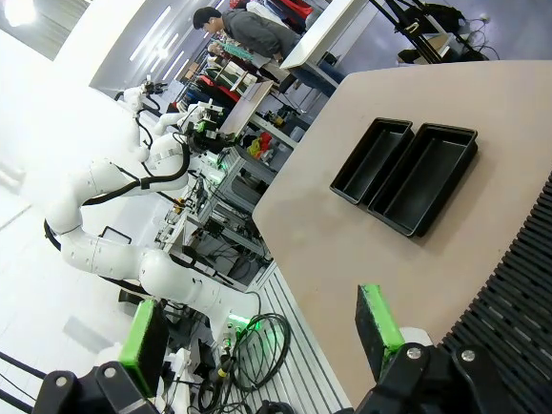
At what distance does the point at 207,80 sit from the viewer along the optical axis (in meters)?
3.83

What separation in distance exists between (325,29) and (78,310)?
3.39m

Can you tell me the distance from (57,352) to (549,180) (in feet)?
11.28

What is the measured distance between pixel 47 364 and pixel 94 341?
1886 mm

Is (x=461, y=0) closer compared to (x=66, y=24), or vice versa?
(x=461, y=0)

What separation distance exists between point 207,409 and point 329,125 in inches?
38.35

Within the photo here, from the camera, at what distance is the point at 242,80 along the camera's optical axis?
3.88 m

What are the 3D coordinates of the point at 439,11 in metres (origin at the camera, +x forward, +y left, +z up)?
(1.783, -1.032, 1.239)

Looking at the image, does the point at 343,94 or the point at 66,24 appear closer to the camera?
the point at 343,94

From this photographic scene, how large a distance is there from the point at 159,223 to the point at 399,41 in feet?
9.16

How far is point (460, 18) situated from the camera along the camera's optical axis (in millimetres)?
1871

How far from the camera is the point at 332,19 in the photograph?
1930mm

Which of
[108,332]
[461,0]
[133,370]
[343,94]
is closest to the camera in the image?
[133,370]

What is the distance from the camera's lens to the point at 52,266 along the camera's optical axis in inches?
127.70

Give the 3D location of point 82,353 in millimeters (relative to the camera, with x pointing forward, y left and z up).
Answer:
(2703, 1825, -1374)

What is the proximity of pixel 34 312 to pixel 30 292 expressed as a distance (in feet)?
0.82

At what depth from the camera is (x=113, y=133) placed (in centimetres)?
382.3

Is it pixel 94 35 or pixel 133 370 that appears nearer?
pixel 133 370

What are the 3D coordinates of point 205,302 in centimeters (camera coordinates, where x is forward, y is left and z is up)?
(99.9, 21.2, -28.7)

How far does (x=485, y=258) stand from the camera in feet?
1.20

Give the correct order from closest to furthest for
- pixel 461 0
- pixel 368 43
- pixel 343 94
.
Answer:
pixel 343 94
pixel 461 0
pixel 368 43

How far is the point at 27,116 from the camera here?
11.000 ft

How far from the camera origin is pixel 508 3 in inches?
63.50
